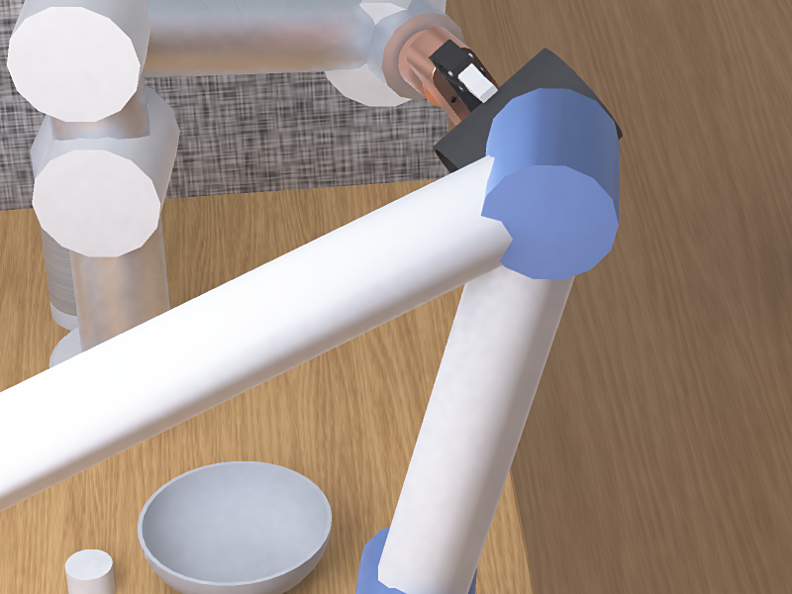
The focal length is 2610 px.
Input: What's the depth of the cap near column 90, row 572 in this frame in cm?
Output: 176
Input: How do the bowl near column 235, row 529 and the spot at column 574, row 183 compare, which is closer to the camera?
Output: spot at column 574, row 183
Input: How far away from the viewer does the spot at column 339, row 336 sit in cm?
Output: 138
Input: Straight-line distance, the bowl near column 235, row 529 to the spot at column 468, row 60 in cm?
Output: 36
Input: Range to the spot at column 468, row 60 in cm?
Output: 180
